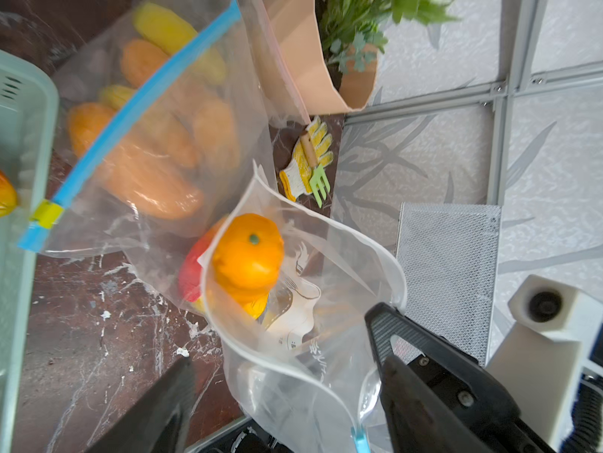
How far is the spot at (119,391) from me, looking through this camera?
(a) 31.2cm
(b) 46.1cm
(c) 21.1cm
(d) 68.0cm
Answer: (a) 31.2cm
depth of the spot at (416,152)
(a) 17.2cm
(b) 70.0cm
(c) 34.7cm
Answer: (b) 70.0cm
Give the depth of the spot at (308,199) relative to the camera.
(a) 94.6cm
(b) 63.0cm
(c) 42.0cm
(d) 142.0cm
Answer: (b) 63.0cm
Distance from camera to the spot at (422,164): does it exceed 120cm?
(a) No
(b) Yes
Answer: (a) No
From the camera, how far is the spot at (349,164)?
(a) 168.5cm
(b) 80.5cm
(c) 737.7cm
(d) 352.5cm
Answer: (b) 80.5cm
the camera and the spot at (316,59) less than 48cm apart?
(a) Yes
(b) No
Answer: (a) Yes
